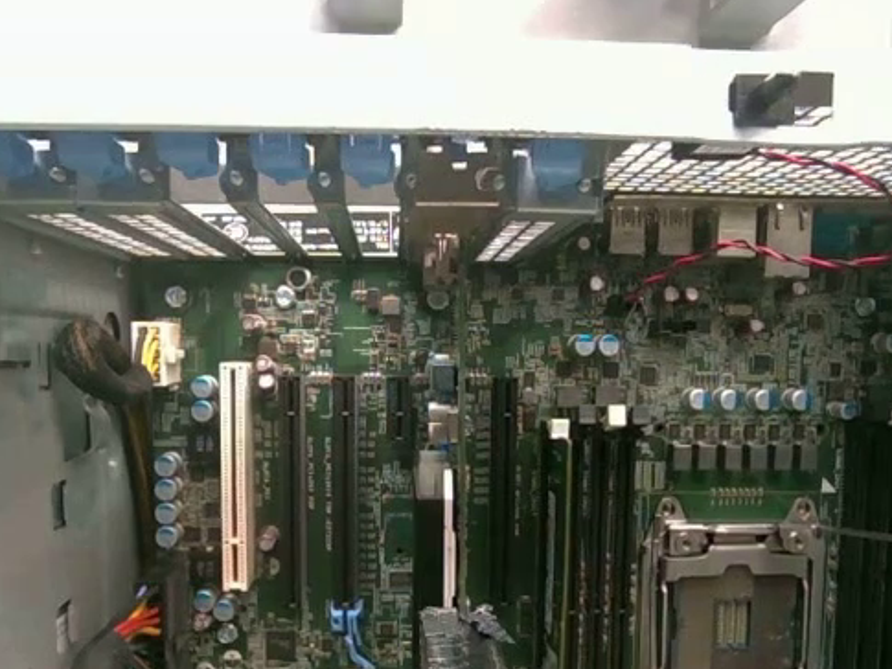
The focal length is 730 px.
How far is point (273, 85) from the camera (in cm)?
12.6
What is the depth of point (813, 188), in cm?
23.7
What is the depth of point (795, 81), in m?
0.122
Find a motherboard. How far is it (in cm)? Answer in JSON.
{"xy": [567, 451], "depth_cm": 25.6}
